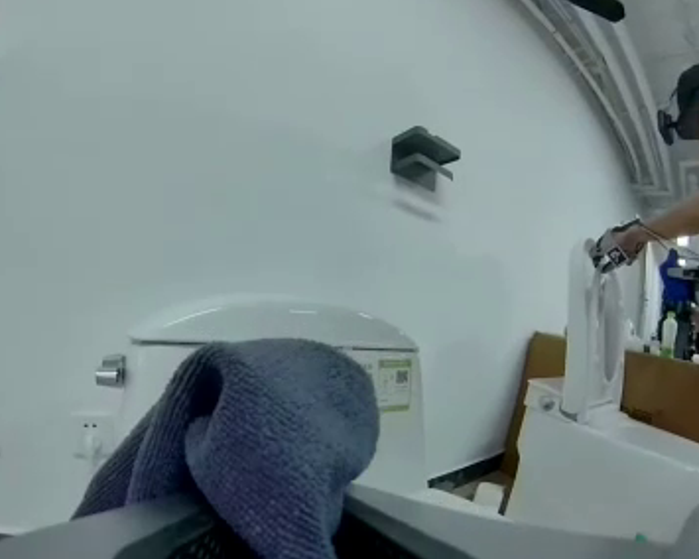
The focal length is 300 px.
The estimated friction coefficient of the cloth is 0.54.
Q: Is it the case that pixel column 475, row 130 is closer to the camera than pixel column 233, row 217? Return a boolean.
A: False
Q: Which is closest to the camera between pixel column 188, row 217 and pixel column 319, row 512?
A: Pixel column 319, row 512.
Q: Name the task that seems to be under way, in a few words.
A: Cleaning a toilet with a cloth.
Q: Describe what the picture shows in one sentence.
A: A gripper holds a bluish-grey cloth in front of a white toilet, while a hand at the right holds up the lid and seat of another toilet beside a plain white wall.
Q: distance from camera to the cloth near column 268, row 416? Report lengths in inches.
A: About 2.6 inches.
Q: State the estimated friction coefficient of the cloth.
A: The cloth's estimated friction coefficient is 0.54.
